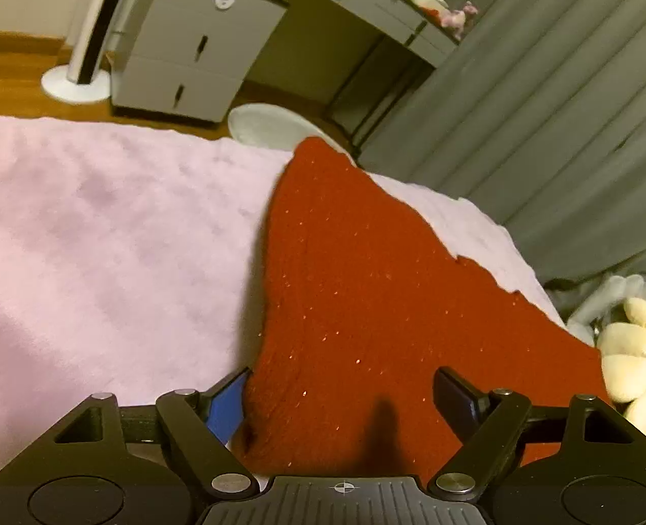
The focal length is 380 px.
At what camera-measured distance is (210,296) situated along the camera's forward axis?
0.207 meters

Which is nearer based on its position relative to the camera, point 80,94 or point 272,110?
point 80,94

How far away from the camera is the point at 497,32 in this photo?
1.253 metres

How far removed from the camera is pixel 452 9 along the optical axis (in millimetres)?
1419

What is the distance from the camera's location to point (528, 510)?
0.046 m

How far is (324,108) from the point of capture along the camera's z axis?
1.916m

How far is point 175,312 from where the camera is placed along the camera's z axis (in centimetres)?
18.7

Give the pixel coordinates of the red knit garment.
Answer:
(367, 291)

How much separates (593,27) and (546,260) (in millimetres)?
945

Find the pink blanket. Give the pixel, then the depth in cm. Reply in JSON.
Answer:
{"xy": [78, 230], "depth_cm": 18.0}

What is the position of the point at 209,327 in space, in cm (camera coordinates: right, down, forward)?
(-6.0, 3.4, 19.3)

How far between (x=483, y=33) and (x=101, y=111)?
1.497 metres

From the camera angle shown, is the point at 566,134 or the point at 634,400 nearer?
the point at 634,400

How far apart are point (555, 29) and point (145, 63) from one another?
1.467m

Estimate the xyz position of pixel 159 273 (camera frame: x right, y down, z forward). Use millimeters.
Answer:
(-90, 5, 196)

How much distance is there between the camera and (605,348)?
0.842 meters

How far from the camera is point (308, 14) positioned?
1401 mm

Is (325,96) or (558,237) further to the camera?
(325,96)

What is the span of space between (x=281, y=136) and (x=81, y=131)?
1313 mm
